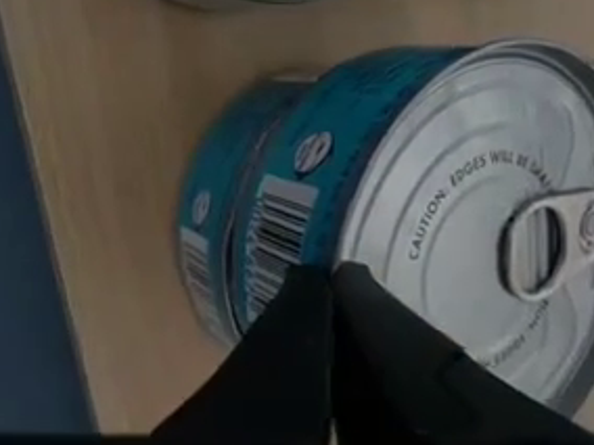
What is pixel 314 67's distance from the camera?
0.18 meters

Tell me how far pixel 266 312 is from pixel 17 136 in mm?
129

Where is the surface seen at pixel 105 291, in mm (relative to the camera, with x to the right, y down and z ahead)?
(-46, 16, 161)

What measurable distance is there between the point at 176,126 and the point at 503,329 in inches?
3.39

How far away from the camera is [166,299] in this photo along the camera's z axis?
16.9cm

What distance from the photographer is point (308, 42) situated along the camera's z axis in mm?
176

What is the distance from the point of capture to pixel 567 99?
13.8 centimetres

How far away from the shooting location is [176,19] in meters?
0.16

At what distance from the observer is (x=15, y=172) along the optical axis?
0.19 m

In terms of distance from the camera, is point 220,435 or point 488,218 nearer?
point 220,435

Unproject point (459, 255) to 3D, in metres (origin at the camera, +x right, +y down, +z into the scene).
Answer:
(0.030, 0.006, 0.130)

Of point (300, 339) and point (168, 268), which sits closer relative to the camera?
point (300, 339)

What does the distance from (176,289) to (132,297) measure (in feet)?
0.04

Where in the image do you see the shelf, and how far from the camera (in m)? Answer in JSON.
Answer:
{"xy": [118, 216], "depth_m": 0.159}

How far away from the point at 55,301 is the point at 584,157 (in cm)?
14.7

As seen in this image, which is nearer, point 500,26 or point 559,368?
point 559,368

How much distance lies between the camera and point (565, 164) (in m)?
0.14

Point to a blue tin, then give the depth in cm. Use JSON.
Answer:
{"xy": [461, 205], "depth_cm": 12.8}

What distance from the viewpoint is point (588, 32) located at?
228 millimetres
